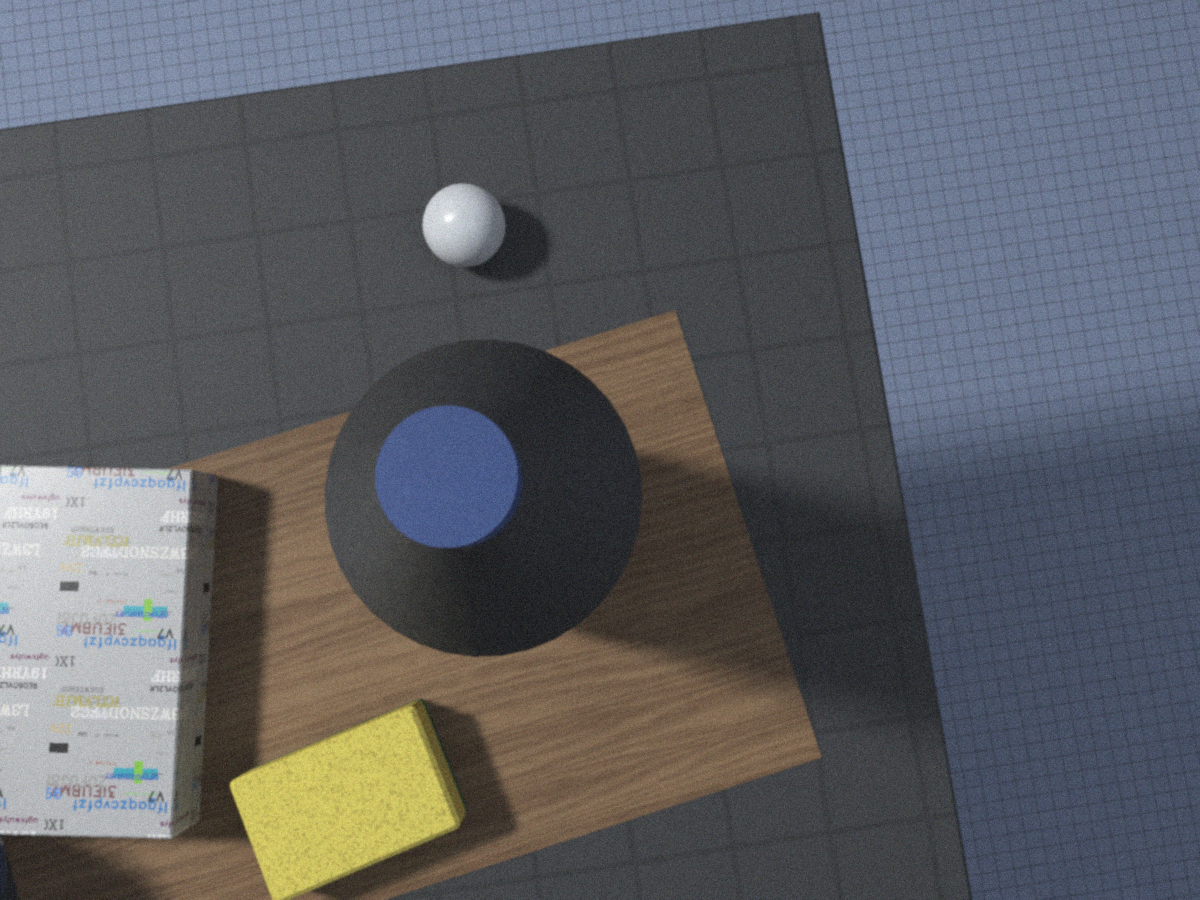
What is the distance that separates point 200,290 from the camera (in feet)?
1.863

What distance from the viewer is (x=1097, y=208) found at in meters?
1.482

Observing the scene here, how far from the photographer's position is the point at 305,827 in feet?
1.682

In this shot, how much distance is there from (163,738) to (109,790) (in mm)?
32

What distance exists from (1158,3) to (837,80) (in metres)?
0.425

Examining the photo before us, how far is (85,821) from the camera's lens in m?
0.509

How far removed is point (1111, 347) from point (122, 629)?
4.228ft

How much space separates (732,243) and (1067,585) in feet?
3.413

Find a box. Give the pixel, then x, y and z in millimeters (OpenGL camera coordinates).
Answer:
(103, 648), at (-218, -87, -515)

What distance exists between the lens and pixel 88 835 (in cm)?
50.8

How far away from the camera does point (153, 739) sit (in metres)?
0.512

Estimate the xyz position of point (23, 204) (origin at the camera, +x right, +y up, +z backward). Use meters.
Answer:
(-0.280, 0.119, -0.572)

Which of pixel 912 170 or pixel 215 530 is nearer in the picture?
pixel 215 530

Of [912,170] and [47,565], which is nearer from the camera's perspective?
[47,565]

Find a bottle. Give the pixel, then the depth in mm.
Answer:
(483, 498), 247 mm

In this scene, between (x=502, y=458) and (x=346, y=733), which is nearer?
(x=502, y=458)

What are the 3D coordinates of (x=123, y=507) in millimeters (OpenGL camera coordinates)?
(-211, -25, -521)

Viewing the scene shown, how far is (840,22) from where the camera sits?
150.4 centimetres

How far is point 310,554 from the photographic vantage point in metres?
0.555
